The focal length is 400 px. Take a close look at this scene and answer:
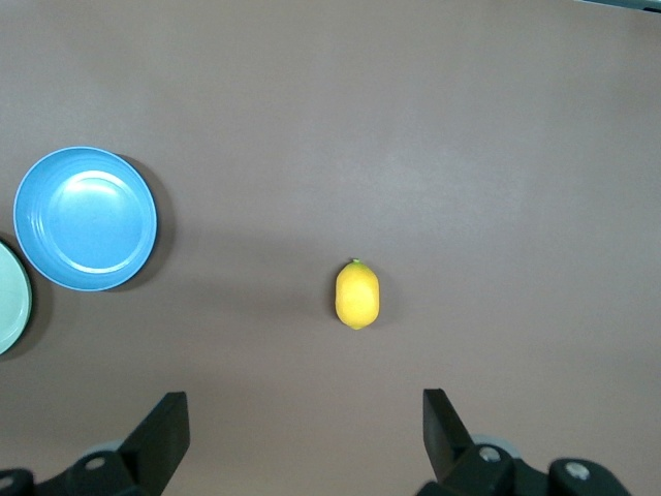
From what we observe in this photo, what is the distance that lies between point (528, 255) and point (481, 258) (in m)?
0.065

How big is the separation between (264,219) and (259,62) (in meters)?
0.213

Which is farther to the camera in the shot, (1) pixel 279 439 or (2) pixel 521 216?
(1) pixel 279 439

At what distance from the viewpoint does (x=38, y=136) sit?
556mm

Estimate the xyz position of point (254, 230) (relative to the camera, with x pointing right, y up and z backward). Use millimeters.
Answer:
(-110, 26, -561)

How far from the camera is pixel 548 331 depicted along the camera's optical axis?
22.17 inches

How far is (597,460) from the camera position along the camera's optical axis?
0.579m

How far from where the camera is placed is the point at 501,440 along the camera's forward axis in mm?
578

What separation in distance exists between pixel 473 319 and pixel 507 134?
25.9cm

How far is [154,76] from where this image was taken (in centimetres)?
54.5

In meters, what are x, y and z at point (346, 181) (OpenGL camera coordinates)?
(0.019, 0.094, -0.551)

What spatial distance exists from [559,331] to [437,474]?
0.524m

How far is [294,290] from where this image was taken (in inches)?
22.35

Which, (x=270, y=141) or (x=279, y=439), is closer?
(x=270, y=141)

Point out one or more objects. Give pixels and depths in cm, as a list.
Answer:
- lemon (357,295): 51.1 cm
- blue plate (86,219): 55.4 cm

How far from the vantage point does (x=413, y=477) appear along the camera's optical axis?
58.9 cm

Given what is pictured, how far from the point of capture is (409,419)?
580 millimetres
